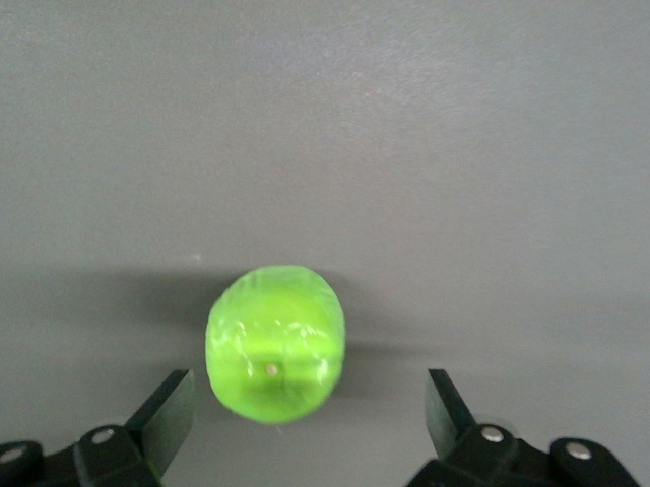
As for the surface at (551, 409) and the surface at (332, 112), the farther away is the surface at (551, 409).
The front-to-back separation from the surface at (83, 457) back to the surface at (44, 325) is 13.3 centimeters.
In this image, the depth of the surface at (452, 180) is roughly 23.6 centimeters.
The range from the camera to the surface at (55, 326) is 23.2 centimeters.
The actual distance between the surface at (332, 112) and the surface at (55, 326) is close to 20.7 centimeters.
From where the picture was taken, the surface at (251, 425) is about 25.0 centimeters away.
